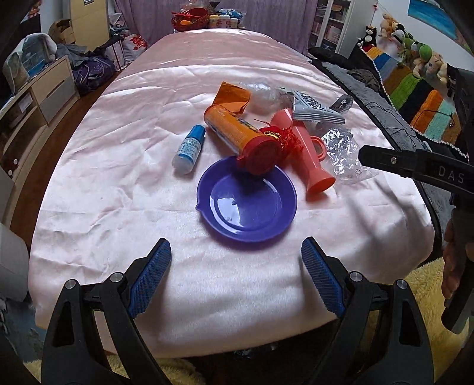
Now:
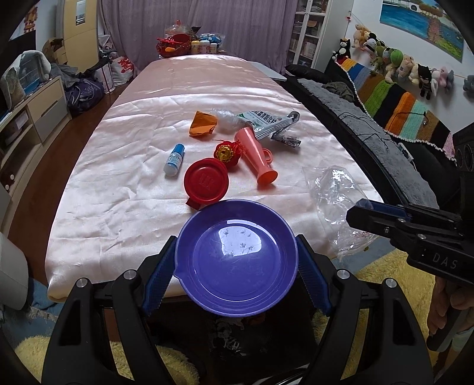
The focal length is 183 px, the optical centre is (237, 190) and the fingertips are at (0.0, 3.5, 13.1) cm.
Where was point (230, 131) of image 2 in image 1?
[266, 110]
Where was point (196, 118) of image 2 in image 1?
[222, 92]
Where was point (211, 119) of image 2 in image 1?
[241, 94]
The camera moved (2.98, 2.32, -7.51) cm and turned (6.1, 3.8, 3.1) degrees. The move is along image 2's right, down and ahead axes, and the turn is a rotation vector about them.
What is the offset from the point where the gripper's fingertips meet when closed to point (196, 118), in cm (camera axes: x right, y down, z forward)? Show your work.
Same point in image 1: (222, 92)
Lens distortion: too large to triangulate
Estimated depth ≈ 28.6 cm
Right of the camera ≈ -6.8 cm
Down from the camera ≈ -12.1 cm
From the fingertips = (right, down, depth) - fingertips = (-6.8, -12.1, 28.6) - (0.0, 3.5, 13.1) = (-6.8, -15.6, 15.5) cm
Between the fingers? no
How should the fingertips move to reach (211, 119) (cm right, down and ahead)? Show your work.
Same point in image 1: (241, 94)
Lens distortion: too large to triangulate
Estimated depth ≈ 28.9 cm
Right of the camera ≈ -4.4 cm
Down from the camera ≈ -11.9 cm
From the fingertips = (right, down, depth) - fingertips = (-4.4, -11.9, 28.9) - (0.0, 3.5, 13.1) = (-4.4, -15.4, 15.8) cm
Between the fingers? no
